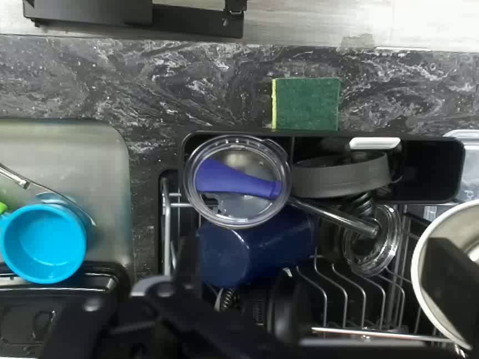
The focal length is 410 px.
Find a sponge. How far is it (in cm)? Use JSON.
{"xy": [306, 104], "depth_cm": 49.3}
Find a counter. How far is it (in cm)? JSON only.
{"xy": [50, 83], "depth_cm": 45.2}
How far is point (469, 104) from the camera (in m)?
0.555
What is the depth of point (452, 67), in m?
0.537
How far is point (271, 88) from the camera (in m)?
0.497
